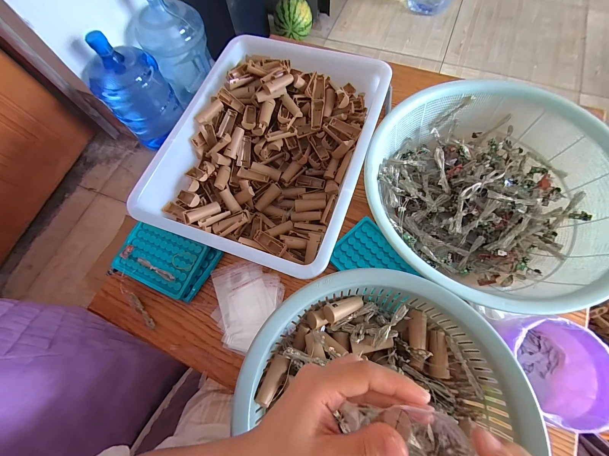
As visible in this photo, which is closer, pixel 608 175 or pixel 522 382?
pixel 522 382

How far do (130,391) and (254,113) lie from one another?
18.58 inches

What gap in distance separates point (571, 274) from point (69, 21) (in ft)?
4.364

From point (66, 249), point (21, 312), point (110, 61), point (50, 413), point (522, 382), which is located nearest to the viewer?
point (522, 382)

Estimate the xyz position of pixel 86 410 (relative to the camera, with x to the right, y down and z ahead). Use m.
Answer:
(-0.276, 0.232, 0.331)

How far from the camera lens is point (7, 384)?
254 millimetres

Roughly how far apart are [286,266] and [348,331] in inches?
4.33

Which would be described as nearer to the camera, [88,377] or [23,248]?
[88,377]

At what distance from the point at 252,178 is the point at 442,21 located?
148.9 centimetres

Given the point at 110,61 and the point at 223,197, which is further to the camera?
the point at 110,61

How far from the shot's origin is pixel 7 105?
0.872m

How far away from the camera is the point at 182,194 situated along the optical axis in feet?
1.369

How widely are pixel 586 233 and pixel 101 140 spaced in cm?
155.4

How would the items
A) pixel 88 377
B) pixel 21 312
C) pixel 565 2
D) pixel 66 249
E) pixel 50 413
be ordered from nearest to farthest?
pixel 50 413
pixel 88 377
pixel 21 312
pixel 66 249
pixel 565 2

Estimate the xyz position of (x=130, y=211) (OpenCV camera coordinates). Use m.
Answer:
(-0.233, -0.022, 0.349)

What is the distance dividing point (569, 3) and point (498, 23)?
39.4cm

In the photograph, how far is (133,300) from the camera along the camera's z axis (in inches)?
16.22

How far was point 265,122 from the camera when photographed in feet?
1.338

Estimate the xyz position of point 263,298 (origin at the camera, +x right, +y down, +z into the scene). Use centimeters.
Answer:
(-6.4, 11.0, 40.4)

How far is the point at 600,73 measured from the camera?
1.130 m

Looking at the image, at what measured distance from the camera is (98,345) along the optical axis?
1.225 ft

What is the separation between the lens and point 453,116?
0.421 meters

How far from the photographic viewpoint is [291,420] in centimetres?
16.1
